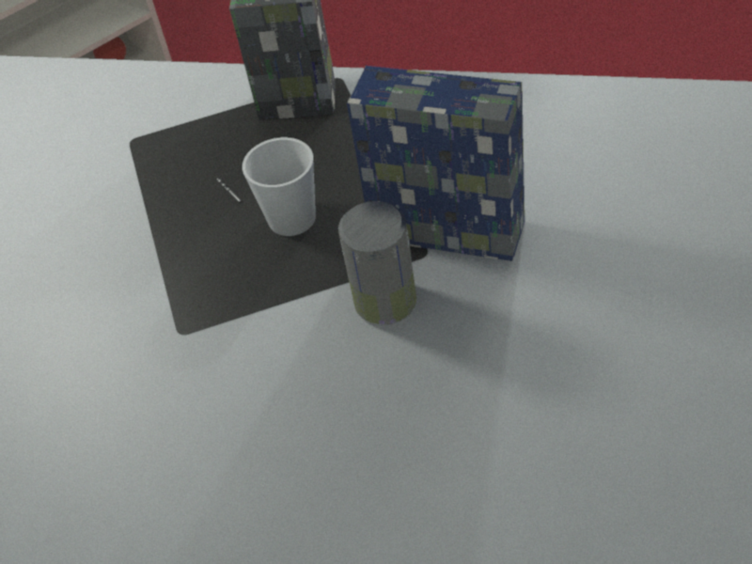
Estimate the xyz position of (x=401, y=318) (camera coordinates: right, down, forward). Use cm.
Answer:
(2.7, 3.7, 110.4)

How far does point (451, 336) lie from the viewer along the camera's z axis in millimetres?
1089

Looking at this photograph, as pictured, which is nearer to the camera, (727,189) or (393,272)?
(393,272)

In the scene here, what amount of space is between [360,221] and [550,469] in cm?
29.4

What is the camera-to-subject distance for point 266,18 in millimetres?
1229

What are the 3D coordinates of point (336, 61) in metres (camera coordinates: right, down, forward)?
(-0.105, -0.580, 2.824)

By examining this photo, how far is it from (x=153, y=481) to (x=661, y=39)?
2103 millimetres

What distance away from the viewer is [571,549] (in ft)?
3.034

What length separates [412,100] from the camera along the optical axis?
1.032 metres

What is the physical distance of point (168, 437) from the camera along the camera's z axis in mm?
1050

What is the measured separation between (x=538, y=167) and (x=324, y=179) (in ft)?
0.815

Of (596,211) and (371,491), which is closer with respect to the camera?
(371,491)

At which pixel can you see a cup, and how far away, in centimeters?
(285, 199), 115.4 centimeters

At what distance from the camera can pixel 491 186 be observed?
3.503 feet

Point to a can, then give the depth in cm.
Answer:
(378,262), 103.2 cm

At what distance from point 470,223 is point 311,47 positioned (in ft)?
1.015

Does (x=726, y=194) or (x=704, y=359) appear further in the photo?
(x=726, y=194)

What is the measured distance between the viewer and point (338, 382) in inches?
42.10

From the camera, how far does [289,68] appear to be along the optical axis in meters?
1.283
